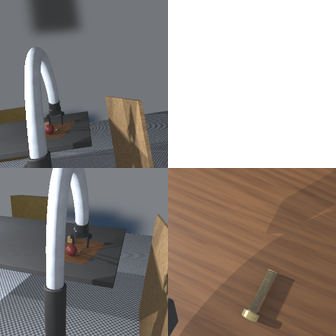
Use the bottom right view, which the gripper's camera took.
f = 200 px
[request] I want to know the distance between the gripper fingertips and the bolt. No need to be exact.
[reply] My estimate: 29 mm.
